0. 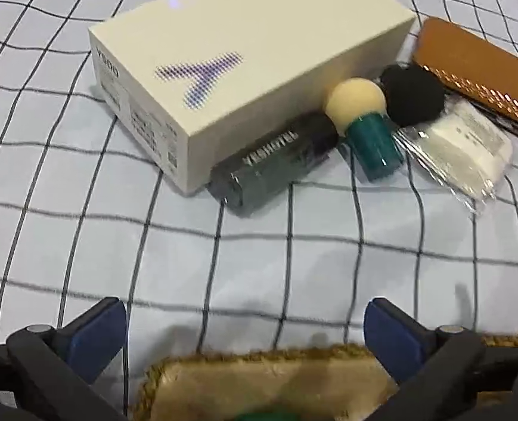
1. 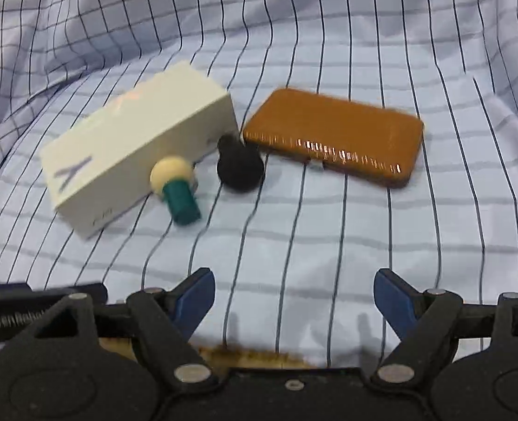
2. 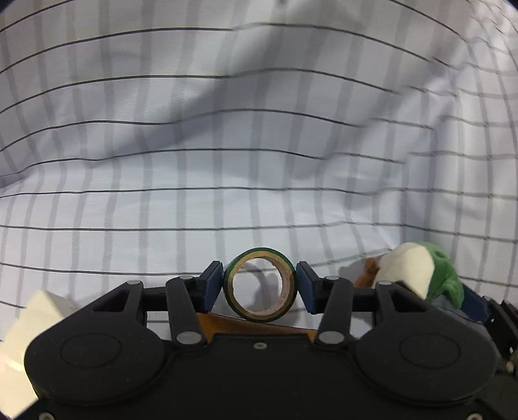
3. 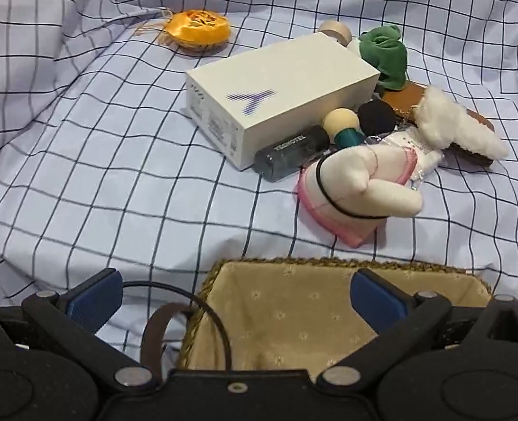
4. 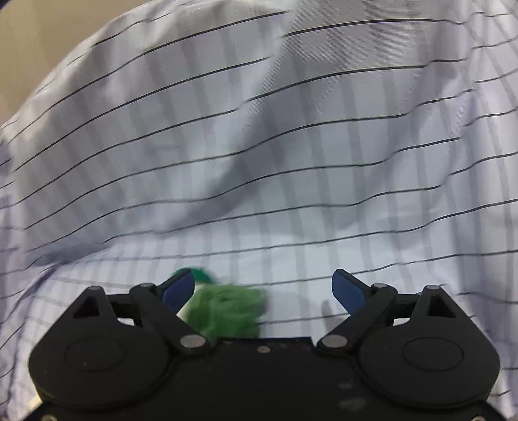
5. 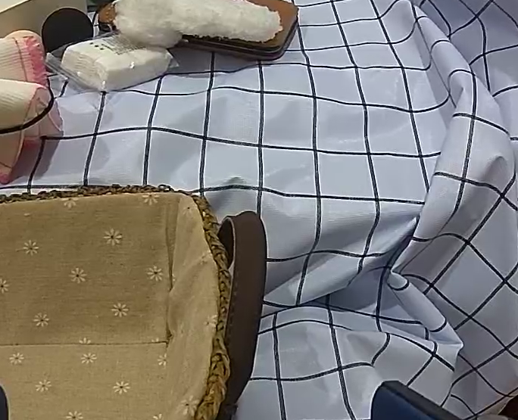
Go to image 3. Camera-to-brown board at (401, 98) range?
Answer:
357mm.
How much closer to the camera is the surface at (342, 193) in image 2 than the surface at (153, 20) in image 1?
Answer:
139mm.
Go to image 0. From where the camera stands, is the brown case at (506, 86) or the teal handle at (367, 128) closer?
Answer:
The teal handle.
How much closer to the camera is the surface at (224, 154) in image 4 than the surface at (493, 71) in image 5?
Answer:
177mm.
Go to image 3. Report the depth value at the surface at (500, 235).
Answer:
292mm.
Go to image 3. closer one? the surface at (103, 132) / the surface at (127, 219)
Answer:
The surface at (127, 219).
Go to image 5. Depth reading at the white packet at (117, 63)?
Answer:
352mm.
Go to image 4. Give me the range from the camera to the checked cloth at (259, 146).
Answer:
184mm.
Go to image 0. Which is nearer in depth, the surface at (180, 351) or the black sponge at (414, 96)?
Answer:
The surface at (180, 351).
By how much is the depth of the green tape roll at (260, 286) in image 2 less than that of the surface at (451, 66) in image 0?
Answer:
84mm.
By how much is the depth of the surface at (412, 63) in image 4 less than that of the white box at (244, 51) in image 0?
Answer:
80mm.
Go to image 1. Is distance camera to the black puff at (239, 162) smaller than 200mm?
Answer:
No.
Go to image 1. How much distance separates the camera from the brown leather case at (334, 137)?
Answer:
275mm.
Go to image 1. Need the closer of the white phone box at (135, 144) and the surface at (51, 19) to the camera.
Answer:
The white phone box at (135, 144).
